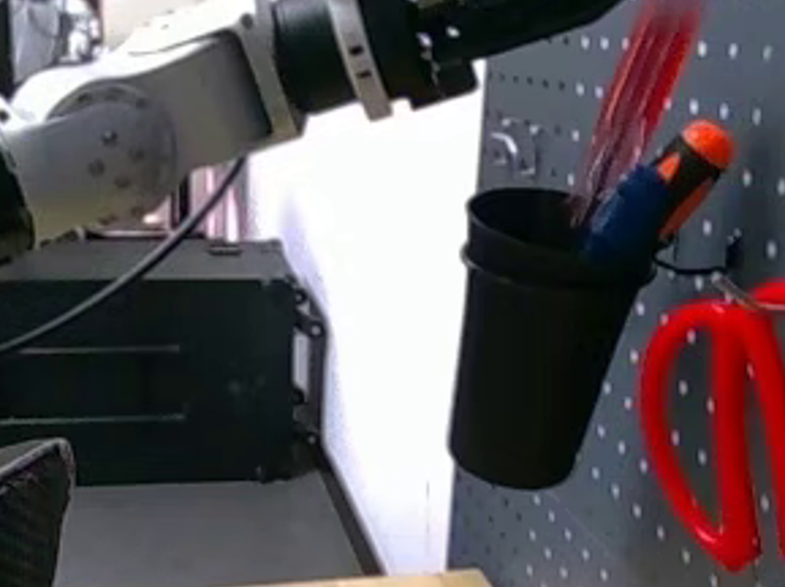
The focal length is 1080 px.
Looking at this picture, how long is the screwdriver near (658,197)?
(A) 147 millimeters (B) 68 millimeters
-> (B)
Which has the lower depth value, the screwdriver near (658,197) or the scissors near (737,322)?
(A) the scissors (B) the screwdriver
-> (A)
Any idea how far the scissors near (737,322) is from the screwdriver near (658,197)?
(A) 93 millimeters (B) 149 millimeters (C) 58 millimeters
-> (A)
